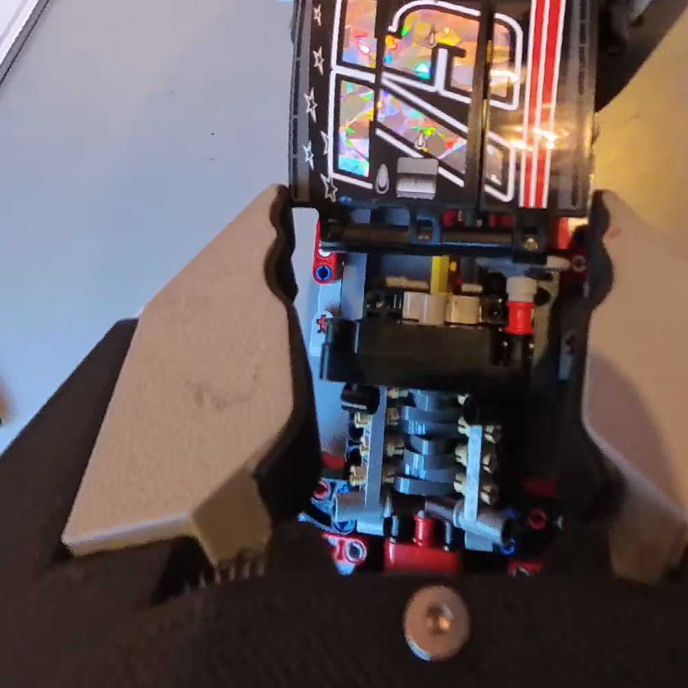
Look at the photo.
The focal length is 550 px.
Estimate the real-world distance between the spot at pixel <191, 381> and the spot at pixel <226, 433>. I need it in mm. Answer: Approx. 12 mm.
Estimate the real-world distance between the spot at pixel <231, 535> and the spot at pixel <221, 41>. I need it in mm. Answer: Approx. 194 mm.
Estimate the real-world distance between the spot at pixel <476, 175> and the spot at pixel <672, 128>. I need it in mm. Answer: Approx. 97 mm.
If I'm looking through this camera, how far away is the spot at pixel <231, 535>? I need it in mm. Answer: Approx. 75 mm.
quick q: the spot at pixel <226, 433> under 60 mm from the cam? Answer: No.
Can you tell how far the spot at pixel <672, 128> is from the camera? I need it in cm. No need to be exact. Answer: Approx. 16 cm.
